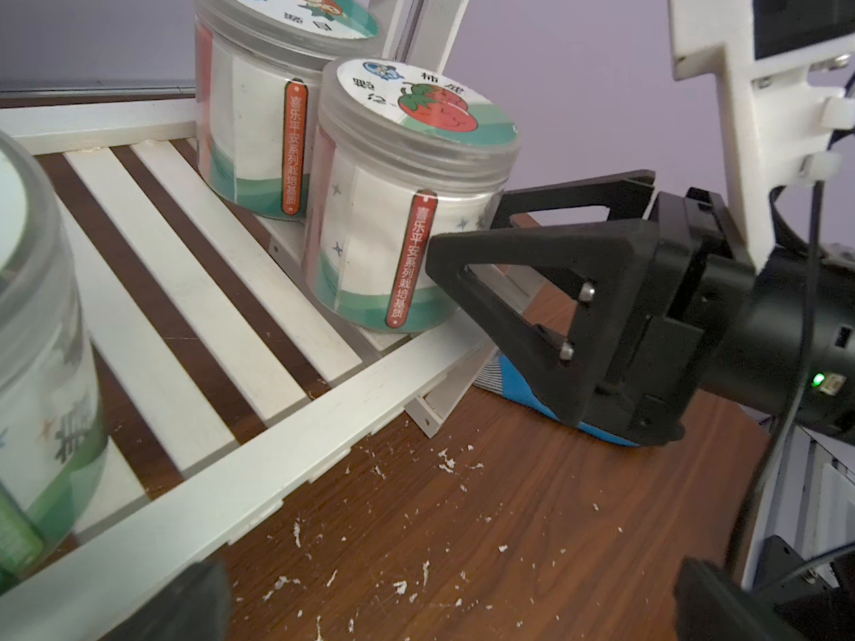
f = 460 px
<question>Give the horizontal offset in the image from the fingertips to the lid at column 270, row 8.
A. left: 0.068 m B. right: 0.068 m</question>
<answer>A.</answer>
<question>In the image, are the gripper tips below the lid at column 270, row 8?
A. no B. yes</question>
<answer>B.</answer>
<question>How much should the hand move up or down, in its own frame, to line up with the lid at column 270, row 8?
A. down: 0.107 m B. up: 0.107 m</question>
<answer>B.</answer>
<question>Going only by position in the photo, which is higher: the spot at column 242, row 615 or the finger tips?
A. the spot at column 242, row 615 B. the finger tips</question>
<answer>B.</answer>
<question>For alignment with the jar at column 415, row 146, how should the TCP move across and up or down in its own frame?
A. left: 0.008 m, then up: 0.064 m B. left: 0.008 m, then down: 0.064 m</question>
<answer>A.</answer>
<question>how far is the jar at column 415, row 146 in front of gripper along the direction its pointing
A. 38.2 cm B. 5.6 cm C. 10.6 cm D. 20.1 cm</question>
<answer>C.</answer>
